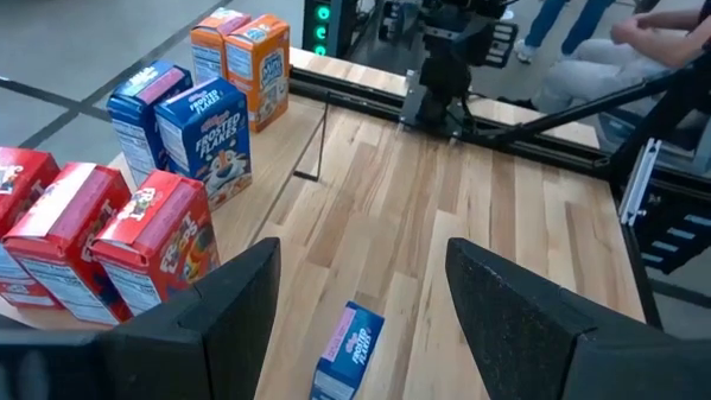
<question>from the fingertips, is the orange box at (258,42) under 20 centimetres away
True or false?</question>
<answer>False.</answer>
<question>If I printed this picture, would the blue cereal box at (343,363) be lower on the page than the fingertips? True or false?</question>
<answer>True.</answer>
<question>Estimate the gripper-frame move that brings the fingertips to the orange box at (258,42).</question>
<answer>Left by 9.5 centimetres, up by 6.4 centimetres and forward by 35.9 centimetres.</answer>
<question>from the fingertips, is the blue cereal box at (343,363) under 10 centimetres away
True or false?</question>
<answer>False.</answer>
